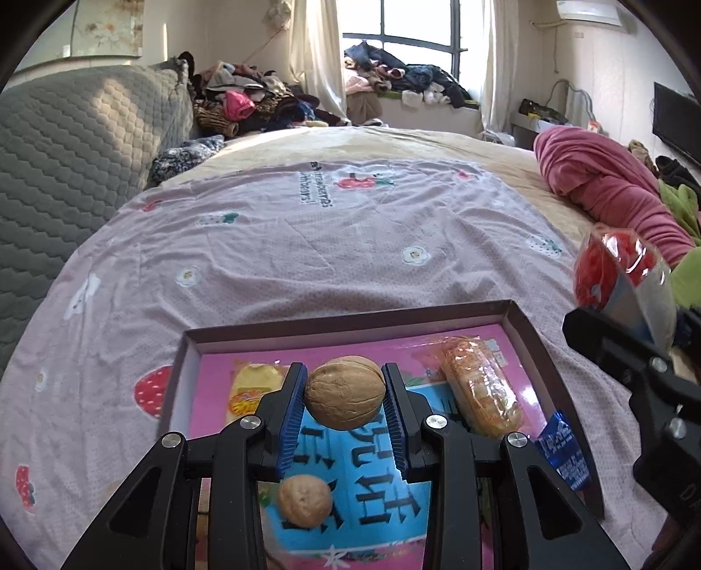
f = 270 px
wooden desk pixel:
no wooden desk visible
depth at the shallow dark-rimmed tray at (351, 322):
8.7 in
estimated depth of the pink strawberry-print sheet at (307, 246):
12.6 in
the surface at (359, 112) z distance from camera:
75.9 in
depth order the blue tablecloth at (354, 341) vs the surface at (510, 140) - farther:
not in view
